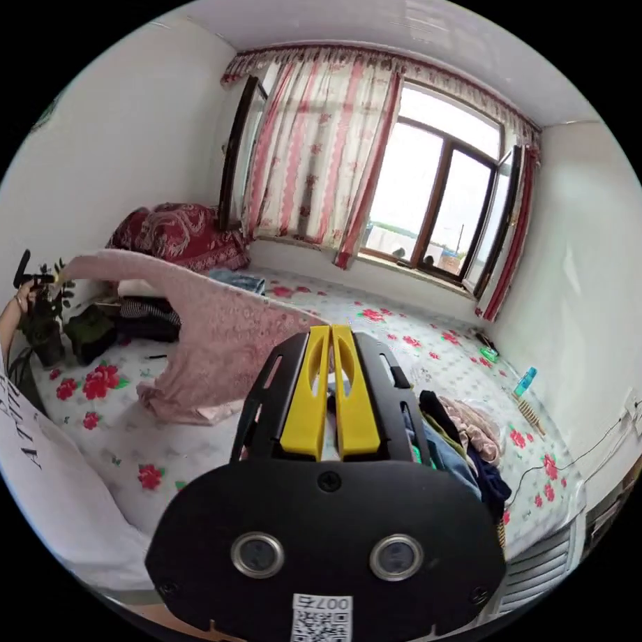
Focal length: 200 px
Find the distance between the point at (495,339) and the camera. Measured from the camera, the point at (495,339) is 1.66 metres away.
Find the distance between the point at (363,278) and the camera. Measured from the camera, the point at (363,278) is 1.91 metres away.
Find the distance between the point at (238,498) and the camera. Measured from the camera, the point at (238,498) is 0.04 metres away.
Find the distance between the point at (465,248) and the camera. Measured from the camera, the point at (465,248) is 1.78 metres away.
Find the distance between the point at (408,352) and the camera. Measured from the camera, the point at (408,352) is 1.29 metres away.
